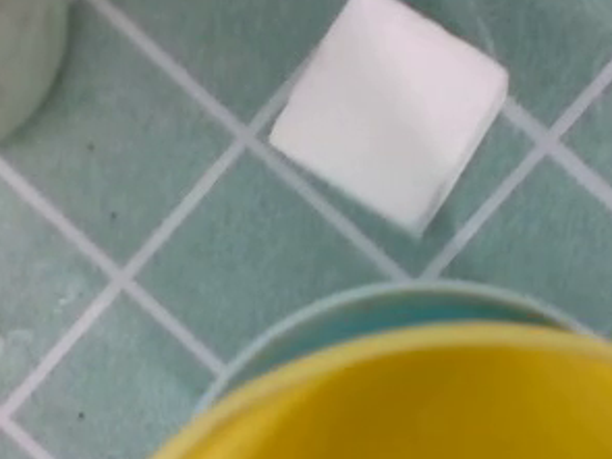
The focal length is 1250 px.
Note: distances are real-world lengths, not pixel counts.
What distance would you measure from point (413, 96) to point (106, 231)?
3.07 inches

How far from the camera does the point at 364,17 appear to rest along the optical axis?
0.805ft

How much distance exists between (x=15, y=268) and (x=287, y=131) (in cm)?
7.5

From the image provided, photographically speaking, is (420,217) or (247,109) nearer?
(420,217)

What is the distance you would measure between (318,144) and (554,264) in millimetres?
60

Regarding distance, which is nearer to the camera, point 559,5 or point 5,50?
point 5,50

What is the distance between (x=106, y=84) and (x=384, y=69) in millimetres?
70

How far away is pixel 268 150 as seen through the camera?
0.906 feet

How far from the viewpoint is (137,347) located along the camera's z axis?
0.28m

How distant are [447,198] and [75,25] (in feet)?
0.29

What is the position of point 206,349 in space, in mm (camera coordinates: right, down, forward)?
(-22, 26, 273)

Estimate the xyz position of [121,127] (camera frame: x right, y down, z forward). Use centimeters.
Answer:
(-4.0, -2.2, 28.1)

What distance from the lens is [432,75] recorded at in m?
0.24

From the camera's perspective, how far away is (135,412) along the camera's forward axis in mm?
274

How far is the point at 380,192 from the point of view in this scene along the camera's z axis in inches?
9.63

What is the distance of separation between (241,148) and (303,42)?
27mm

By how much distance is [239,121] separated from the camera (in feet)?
0.91

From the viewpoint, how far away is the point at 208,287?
0.28 m

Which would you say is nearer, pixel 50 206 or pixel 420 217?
pixel 420 217

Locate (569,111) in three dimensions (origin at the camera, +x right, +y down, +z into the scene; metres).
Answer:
(0.056, -0.025, 0.269)

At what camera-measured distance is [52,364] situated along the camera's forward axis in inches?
10.91
